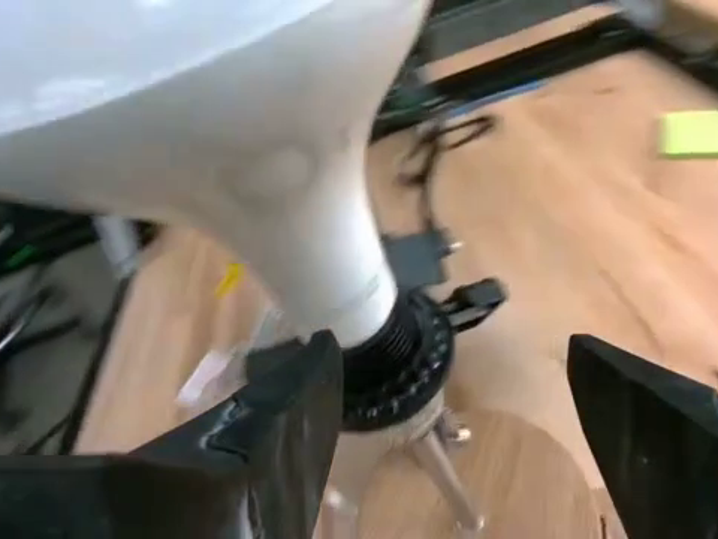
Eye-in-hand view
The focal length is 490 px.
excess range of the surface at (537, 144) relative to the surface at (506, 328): 16.1 cm
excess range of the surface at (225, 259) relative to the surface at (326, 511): 26.6 cm
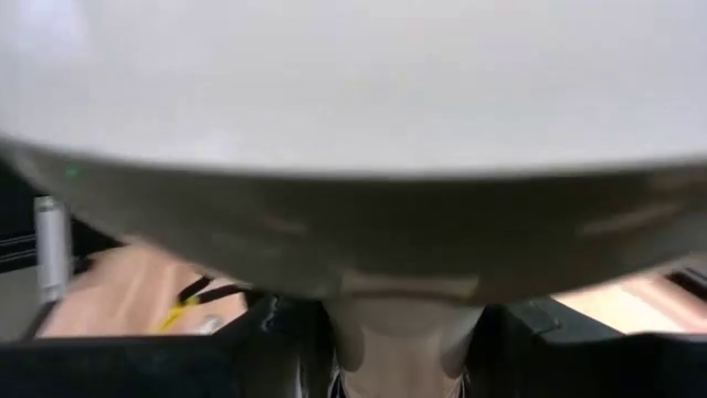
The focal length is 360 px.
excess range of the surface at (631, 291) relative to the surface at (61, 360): 36.3 cm
